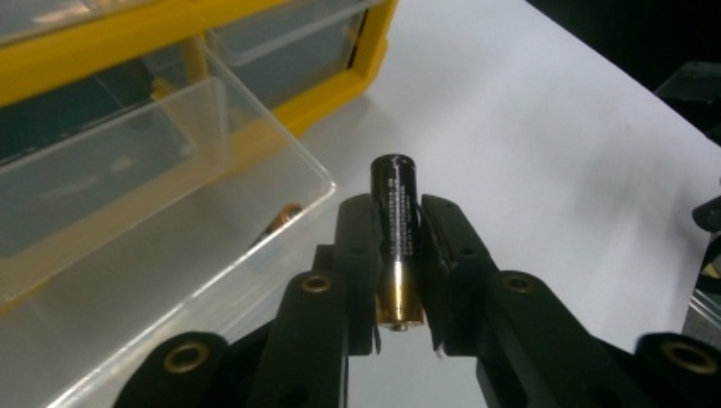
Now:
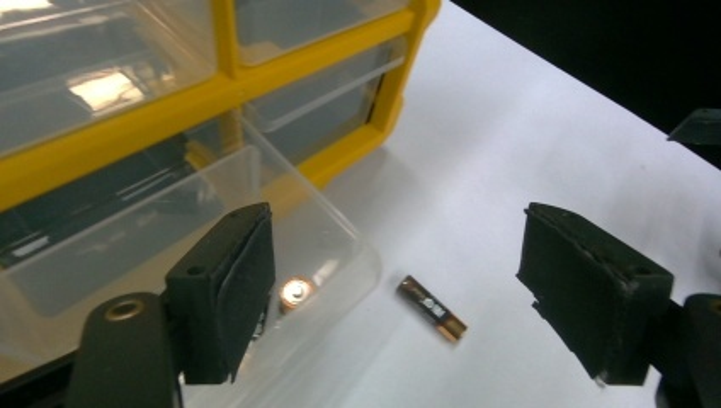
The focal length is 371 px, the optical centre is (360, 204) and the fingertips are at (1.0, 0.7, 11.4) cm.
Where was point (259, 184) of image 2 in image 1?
[227, 125]
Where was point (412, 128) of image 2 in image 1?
[396, 77]
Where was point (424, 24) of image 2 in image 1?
out of view
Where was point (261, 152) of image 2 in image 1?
[226, 85]
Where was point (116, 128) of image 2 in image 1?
[63, 43]
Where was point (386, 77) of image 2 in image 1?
[369, 16]
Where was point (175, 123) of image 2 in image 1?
[130, 45]
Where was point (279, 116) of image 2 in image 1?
[248, 48]
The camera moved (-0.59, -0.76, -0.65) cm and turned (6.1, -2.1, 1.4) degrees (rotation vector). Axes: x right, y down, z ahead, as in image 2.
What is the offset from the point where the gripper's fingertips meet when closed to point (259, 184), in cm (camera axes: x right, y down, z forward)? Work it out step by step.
In image 1: (227, 125)
Lens distortion: small
Corrected for the turn = (227, 125) rotated by (-6.1, 2.1, -1.4) degrees = (243, 169)
Disparity in x = 243 - 259 = -16 px
Pixels from centre = 243 - 360 = -117 px
Depth = (focal length × move right - pixels from centre × move ahead) / disparity = (371 × (-0.59) - (-117) × (-0.65)) / (-16) = (-218.89 - 76.05) / (-16) = -294.94 / (-16) = 18.4 cm
Right of the camera = (x - centre x) × depth / focal length = (259 - 360) × 18.4 / 371 = -5.0 cm
Down from the camera = (y - centre y) × depth / focal length = (184 - 204) × 18.4 / 371 = -1.0 cm
From the fingertips = (right, down, depth) - fingertips = (-5.0, -1.0, 18.4) - (1.0, 0.7, 11.4) = (-6.0, -1.7, 7.0) cm
Between the fingers? no
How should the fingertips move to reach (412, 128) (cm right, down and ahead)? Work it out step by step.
In image 1: (396, 77)
Lens distortion: small
Corrected for the turn = (396, 77) rotated by (-6.1, 2.1, -1.4) degrees = (406, 118)
Disparity in y = 118 - 128 = -10 px
Pixels from centre = 118 - 204 = -86 px
Depth = (focal length × move down - pixels from centre × move ahead) / disparity = (371 × (-0.76) - (-86) × (-0.65)) / (-10) = (-281.96 - 55.9) / (-10) = -337.86 / (-10) = 33.8 cm
Right of the camera = (x - centre x) × depth / focal length = (412 - 360) × 33.8 / 371 = 4.7 cm
Down from the camera = (y - centre y) × depth / focal length = (128 - 204) × 33.8 / 371 = -6.9 cm
From the fingertips = (right, down, depth) - fingertips = (4.7, -6.9, 33.8) - (1.0, 0.7, 11.4) = (3.7, -7.6, 22.4) cm
Between the fingers? no
